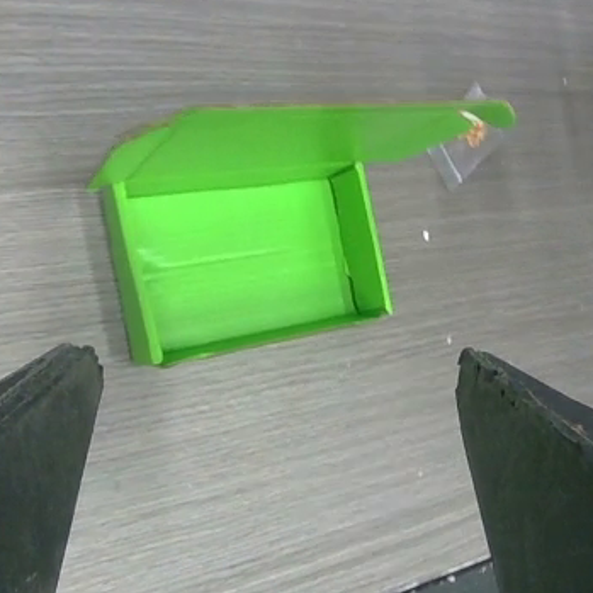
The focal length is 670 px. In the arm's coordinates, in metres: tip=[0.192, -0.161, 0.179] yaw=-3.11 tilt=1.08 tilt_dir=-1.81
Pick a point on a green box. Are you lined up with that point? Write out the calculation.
Green box: at (240, 213)
Spot straight below the gripper: (112, 370)
Error right in the picture ≈ 0.060 m
Error up in the picture ≈ 0.077 m
Picture right, in the arm's axes = (cos(yaw), sin(yaw)) = (cos(-3.11), sin(-3.11)) = (-1.000, -0.032)
Picture up, in the arm's axes = (-sin(yaw), cos(yaw)) = (0.032, -1.000)
Move = error right × picture right + error up × picture up = 0.060 × (-1.000, -0.032) + 0.077 × (0.032, -1.000) = (-0.058, -0.079) m
Goal = tip + move = (0.192, -0.161) + (-0.058, -0.079) = (0.134, -0.240) m
Distance to move = √((-0.058)² + (-0.079)²) = 0.098 m
Lined up (within 0.02 m)? 0.098 ≥ 0.02, so no
